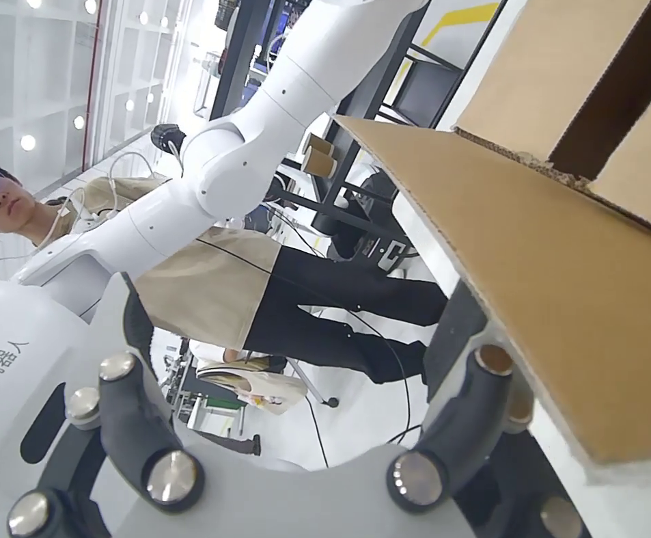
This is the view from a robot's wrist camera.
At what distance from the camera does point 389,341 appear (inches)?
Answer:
47.9 in.
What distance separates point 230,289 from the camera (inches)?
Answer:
35.9 in.
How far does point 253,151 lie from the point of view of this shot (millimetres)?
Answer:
401 mm.
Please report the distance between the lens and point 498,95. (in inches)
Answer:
10.0 in.
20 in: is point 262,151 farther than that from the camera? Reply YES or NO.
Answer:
NO.
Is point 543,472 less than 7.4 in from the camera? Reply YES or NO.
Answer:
YES.
